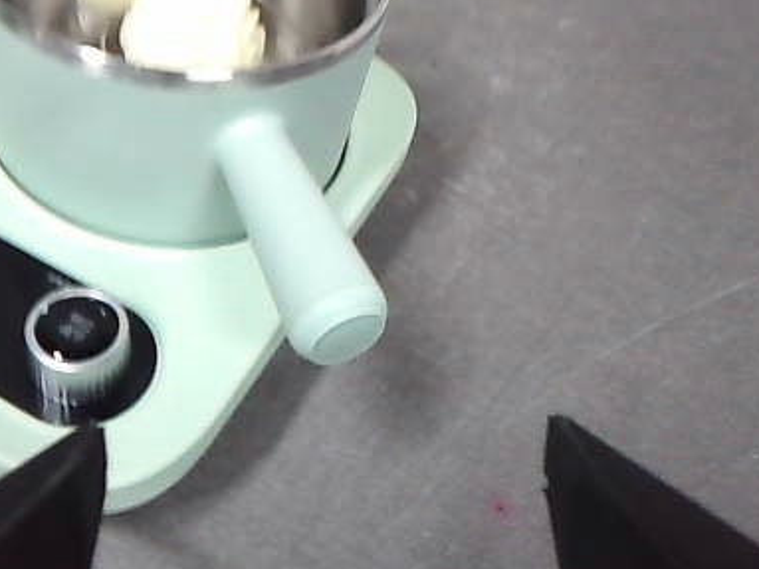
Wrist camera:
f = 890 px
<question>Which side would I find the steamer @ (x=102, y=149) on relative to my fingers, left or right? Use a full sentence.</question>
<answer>Compared with the jaws, the steamer @ (x=102, y=149) is off to the left.</answer>
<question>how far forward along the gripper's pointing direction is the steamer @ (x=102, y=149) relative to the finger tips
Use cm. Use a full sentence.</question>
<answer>Along where the gripper points, the separation between its tips and the steamer @ (x=102, y=149) is 19.0 cm.</answer>
